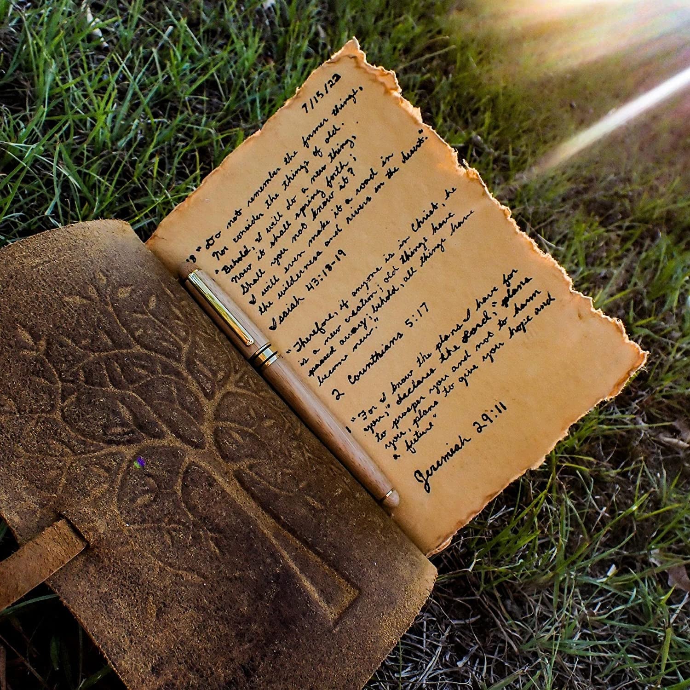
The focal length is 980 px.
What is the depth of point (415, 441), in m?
0.407
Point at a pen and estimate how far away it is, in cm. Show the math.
Pixel: (287, 383)
Opposite edges: (181, 266), (397, 506)
Size in the image = √((397 − 181)² + (506 − 266)²) = 323 px
Physical size ≈ 13.5 cm
Distance from the camera = focal length × physical size ÷ size in the image = 980 × 13.5 ÷ 323 = 41.0 cm
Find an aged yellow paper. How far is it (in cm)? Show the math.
Pixel: (399, 292)
Opposite edges: (261, 130), (541, 458)
Size in the image = √((541 − 261)² + (458 − 130)²) = 431 px
Physical size ≈ 17.9 cm
Distance from the camera = focal length × physical size ÷ size in the image = 980 × 17.9 ÷ 431 = 40.7 cm
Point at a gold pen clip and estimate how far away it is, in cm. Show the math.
Pixel: (220, 308)
Opposite edges: (190, 273), (252, 344)
Size in the image = √((252 − 190)² + (344 − 273)²) = 94 px
Physical size ≈ 4.0 cm
Distance from the camera = focal length × physical size ÷ size in the image = 980 × 4.0 ÷ 94 = 41.7 cm
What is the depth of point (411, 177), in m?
0.407
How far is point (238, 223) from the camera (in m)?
0.419
